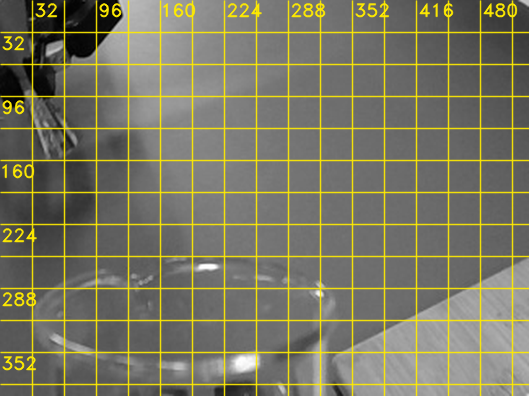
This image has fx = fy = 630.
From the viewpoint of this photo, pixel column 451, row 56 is 53.4 cm away.
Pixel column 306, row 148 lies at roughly 47.7 cm from the camera.
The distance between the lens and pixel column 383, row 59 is 54.9 cm.
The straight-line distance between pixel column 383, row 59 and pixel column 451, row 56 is 5.8 cm.
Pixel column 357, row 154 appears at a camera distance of 46.2 cm.
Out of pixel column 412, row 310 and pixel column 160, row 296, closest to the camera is pixel column 160, row 296.
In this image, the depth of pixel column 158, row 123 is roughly 53.7 cm.
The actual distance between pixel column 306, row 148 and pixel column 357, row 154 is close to 3.9 cm.
